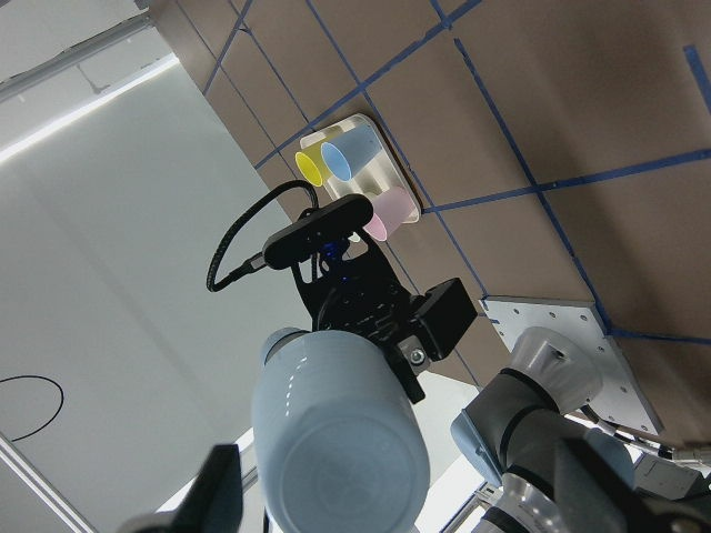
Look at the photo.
For this image, determine the depth of the pale blue cup at (349, 150). [centimetres] approximately 85.6 centimeters
Edge to edge, how wide is the pale blue cup at (349, 150) in centimetres? approximately 6.8 centimeters
The pale blue cup at (349, 150) — how long is it in centimetres? approximately 10.2 centimeters
